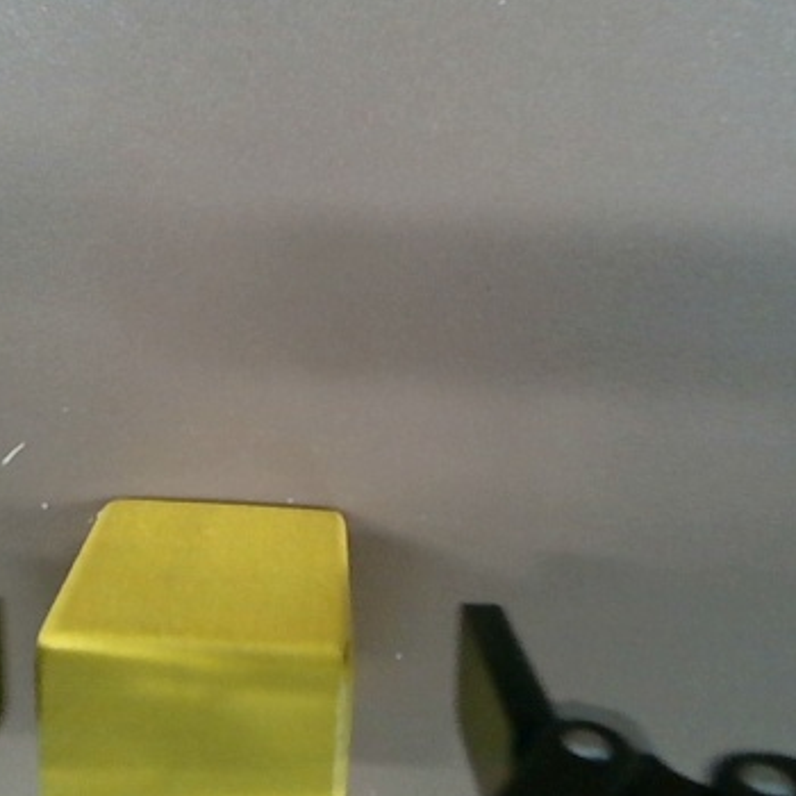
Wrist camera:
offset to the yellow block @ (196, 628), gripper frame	Left 5 millimeters, up 14 millimeters, back 25 millimeters
